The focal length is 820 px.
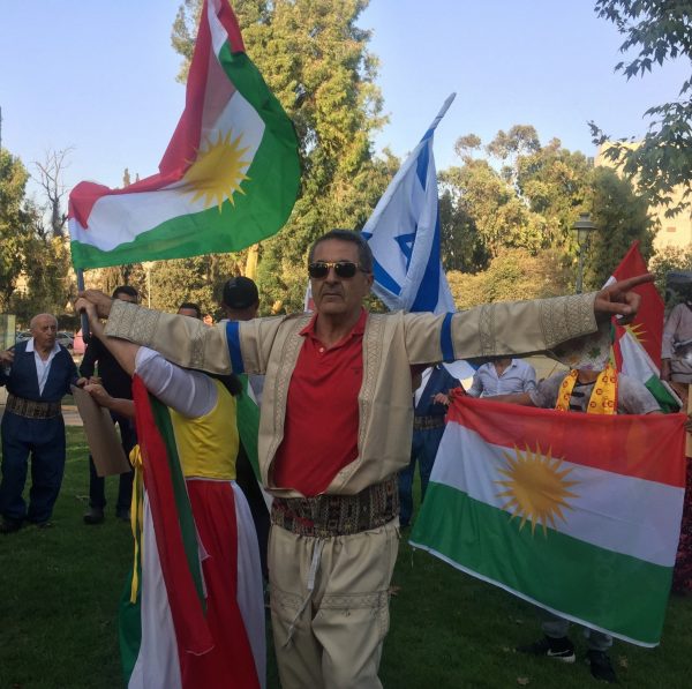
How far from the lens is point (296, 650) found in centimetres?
297

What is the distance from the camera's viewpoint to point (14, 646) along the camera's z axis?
4.97 meters

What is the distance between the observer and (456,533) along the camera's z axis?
5328mm

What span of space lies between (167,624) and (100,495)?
4825 millimetres

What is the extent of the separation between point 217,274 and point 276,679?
34954 mm

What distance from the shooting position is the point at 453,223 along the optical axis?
4162 centimetres

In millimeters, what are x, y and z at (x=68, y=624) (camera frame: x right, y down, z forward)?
(-1807, 1825, 5312)

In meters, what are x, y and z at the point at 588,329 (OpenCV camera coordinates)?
(0.77, -0.05, 2.60)

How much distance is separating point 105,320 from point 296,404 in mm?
885

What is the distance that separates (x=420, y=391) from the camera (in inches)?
302

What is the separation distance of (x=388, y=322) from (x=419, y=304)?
316 centimetres

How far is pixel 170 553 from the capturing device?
3145 millimetres

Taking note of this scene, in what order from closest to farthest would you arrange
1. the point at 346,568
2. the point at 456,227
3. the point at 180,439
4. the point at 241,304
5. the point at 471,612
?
the point at 346,568
the point at 180,439
the point at 241,304
the point at 471,612
the point at 456,227

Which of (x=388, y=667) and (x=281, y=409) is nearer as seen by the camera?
(x=281, y=409)

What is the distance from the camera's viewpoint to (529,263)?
117ft

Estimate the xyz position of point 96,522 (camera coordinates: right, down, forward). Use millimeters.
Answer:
(-2456, 1747, 8023)

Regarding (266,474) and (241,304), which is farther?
(241,304)

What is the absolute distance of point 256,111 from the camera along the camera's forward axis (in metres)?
4.07

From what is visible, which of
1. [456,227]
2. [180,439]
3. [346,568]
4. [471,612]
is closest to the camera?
[346,568]

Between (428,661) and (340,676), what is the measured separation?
235 centimetres

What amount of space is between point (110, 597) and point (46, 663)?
3.68 ft

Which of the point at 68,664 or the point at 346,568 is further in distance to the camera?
the point at 68,664

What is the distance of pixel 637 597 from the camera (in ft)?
14.7
